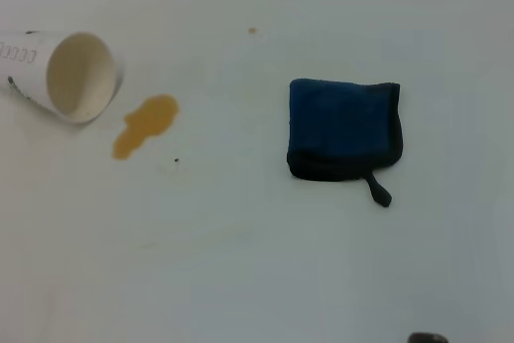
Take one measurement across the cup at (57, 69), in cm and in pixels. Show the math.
Real size ≈ 7.5 cm
Endpoints: (57, 113), (58, 33)
Apparent size = sqrt((58 - 57)^2 + (113 - 33)^2) = 80 px
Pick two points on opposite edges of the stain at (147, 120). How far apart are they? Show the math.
Real size ≈ 8.4 cm
Endpoints: (112, 150), (175, 99)
Apparent size = sqrt((175 - 112)^2 + (150 - 99)^2) = 81 px
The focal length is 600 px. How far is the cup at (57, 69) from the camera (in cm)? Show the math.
Distance from the camera = focal length * real size / apparent size = 600 * 7.5 / 80 = 56.2 cm
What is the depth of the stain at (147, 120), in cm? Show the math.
Distance from the camera = focal length * real size / apparent size = 600 * 8.4 / 81 = 62.2 cm
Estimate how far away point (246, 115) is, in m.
0.621
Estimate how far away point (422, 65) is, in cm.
64.8
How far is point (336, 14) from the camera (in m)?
0.697
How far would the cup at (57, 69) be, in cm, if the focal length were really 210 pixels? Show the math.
Distance from the camera = focal length * real size / apparent size = 210 * 7.5 / 80 = 19.7 cm
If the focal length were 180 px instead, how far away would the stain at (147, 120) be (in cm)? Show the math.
Distance from the camera = focal length * real size / apparent size = 180 * 8.4 / 81 = 18.7 cm
